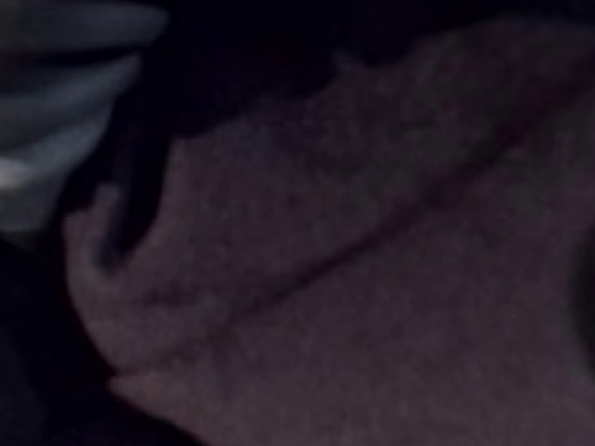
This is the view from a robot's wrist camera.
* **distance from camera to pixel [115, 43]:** 6.4cm
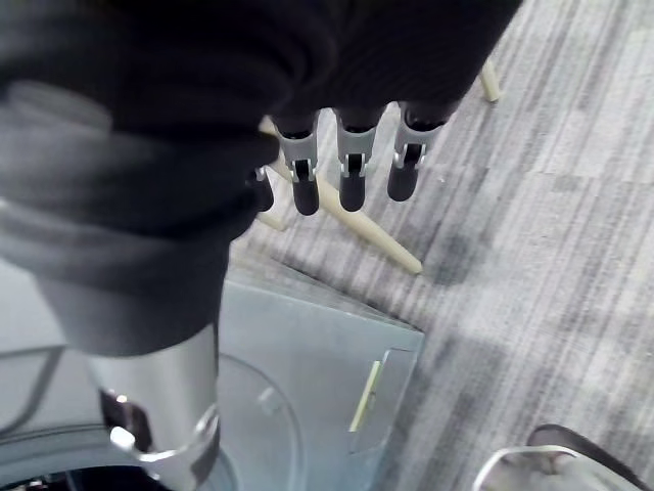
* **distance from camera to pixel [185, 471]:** 8.5cm
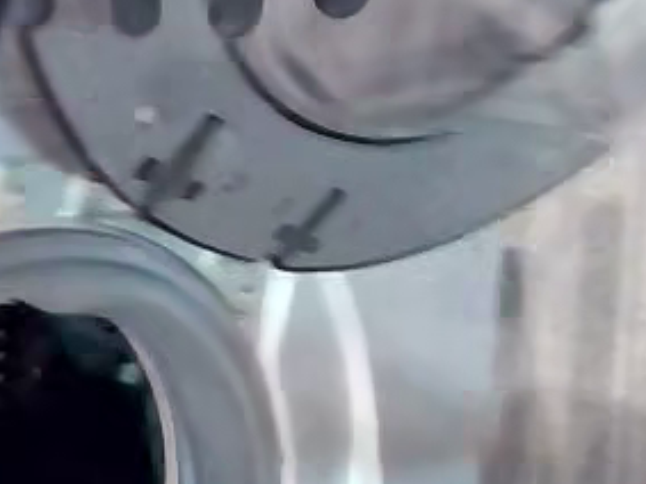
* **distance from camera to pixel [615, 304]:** 74.4cm
